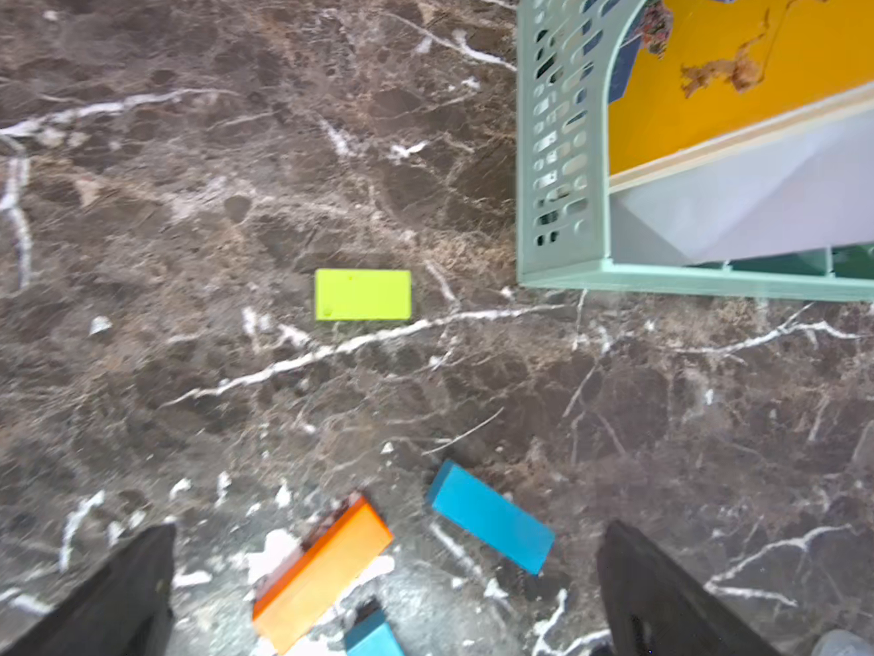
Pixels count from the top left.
The gap between the jaw tips and the green block near (x=363, y=294) is about 19.5 cm.
